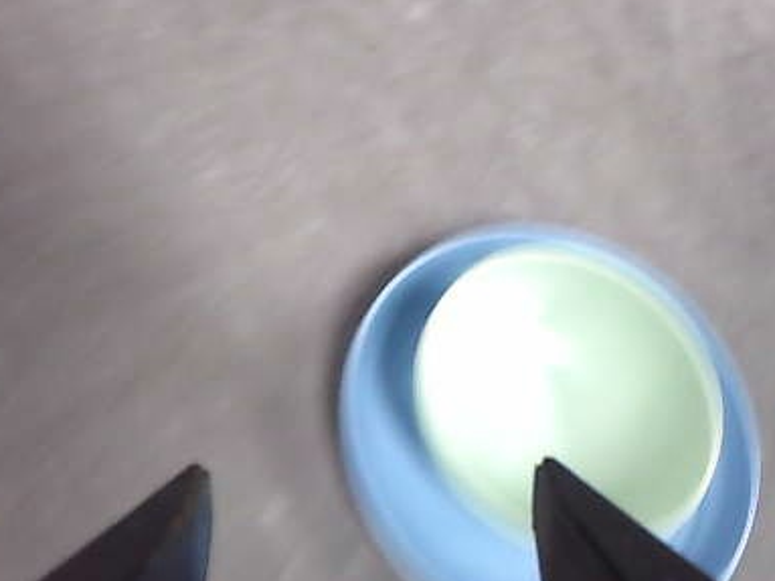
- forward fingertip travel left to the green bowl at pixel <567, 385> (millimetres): 301
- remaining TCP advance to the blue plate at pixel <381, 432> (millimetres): 259
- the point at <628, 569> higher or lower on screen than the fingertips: lower
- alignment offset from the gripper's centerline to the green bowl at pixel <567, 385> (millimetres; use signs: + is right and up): [+94, -143]
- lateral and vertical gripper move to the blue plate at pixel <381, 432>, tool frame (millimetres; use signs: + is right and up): [+2, -145]
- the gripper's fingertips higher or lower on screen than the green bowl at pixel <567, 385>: lower
